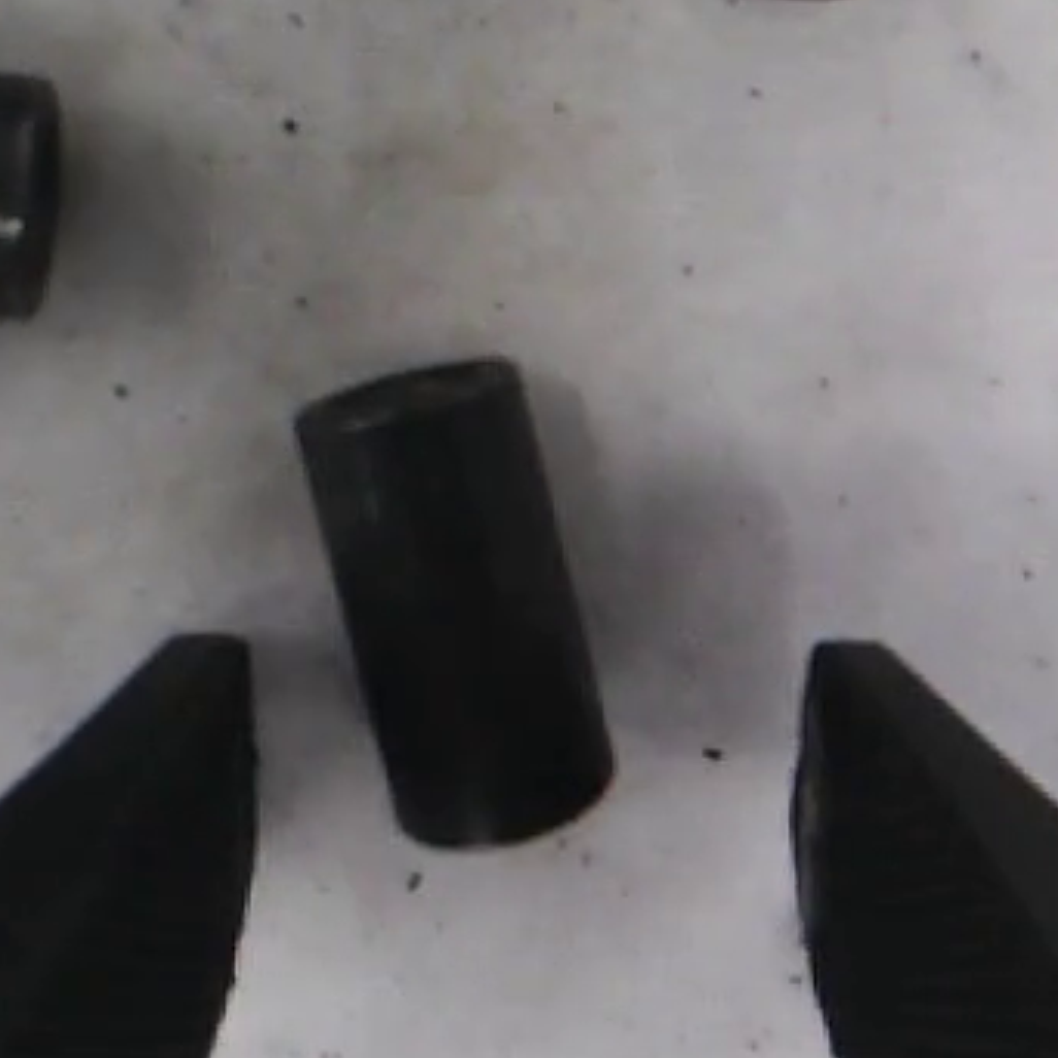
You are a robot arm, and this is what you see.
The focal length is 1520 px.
Q: Find the true width of the short sleeve.
A: 1.7 cm
Q: Estimate the physical length of the short sleeve from the picture.
A: 3.6 cm
